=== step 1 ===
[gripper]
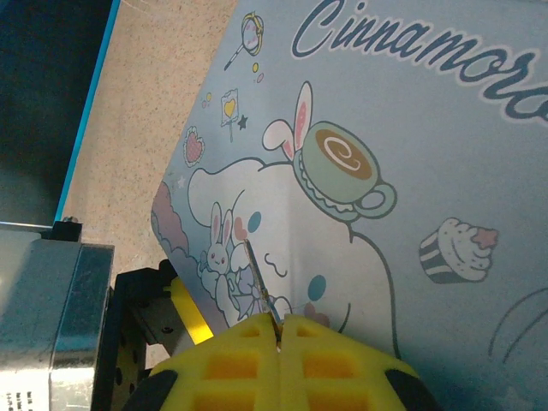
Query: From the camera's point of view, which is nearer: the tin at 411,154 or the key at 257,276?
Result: tin
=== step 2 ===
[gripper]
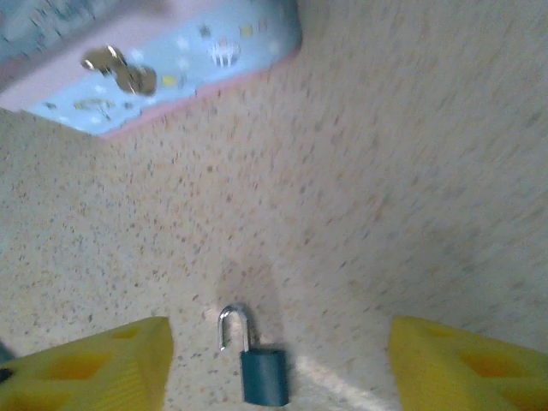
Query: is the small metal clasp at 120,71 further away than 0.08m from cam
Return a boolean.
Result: true
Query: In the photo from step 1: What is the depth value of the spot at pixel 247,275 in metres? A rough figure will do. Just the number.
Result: 0.12
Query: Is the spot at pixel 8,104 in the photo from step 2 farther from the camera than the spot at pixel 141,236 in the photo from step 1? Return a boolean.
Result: false
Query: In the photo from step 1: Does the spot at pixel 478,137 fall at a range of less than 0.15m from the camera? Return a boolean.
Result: true
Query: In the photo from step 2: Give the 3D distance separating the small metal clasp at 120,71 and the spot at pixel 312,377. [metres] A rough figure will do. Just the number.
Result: 0.18
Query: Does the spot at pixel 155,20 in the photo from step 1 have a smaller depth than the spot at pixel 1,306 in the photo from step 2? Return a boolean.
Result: false
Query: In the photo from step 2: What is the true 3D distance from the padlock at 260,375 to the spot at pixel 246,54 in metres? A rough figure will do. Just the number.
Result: 0.17
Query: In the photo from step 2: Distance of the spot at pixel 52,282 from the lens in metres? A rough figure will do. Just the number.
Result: 0.26
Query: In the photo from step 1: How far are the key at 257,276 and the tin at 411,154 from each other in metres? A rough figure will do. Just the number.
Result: 0.06
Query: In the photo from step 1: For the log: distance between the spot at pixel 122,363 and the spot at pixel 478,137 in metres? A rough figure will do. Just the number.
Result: 0.15
